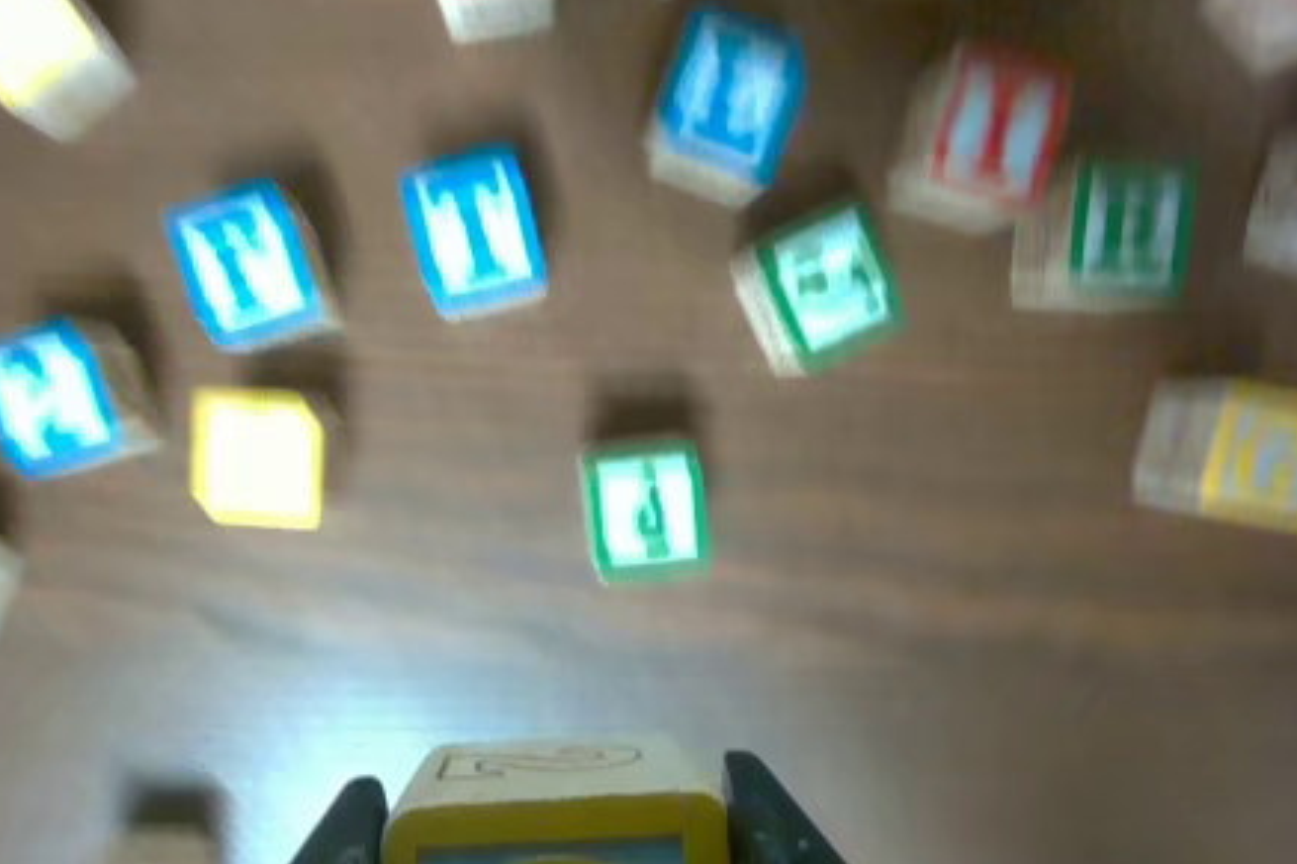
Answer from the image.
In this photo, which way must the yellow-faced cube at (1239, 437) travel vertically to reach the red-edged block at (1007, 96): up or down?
Up.
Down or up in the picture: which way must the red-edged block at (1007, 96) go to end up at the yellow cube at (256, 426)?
Down.
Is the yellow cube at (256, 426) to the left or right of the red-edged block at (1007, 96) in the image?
Left.
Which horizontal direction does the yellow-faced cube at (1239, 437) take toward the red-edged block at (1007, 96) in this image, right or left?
Left.
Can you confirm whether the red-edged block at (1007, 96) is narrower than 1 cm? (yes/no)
No.
